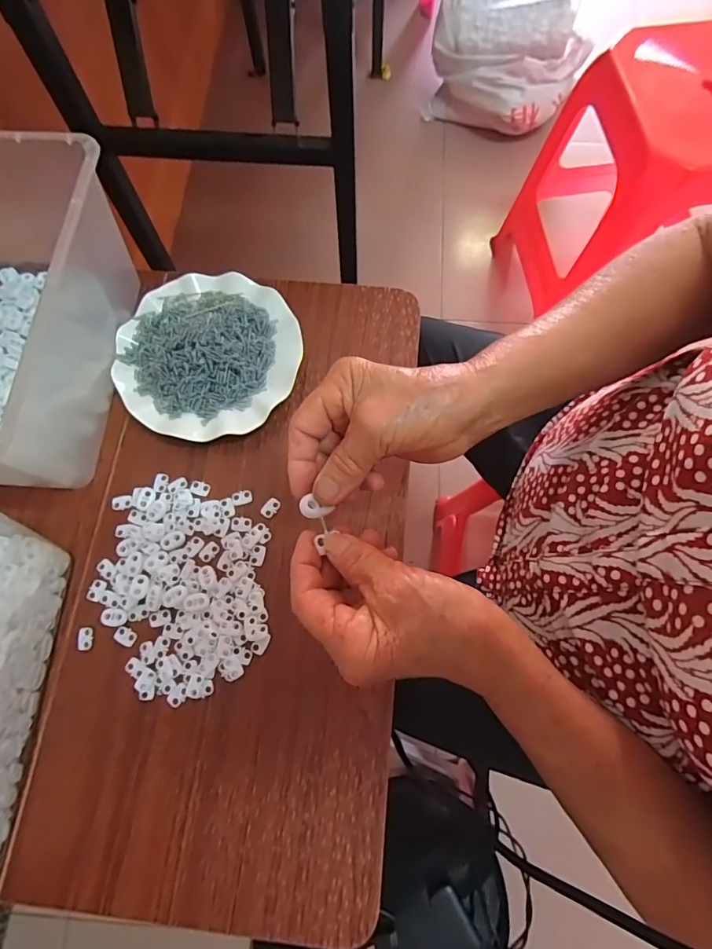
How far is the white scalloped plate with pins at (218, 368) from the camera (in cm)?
47.2
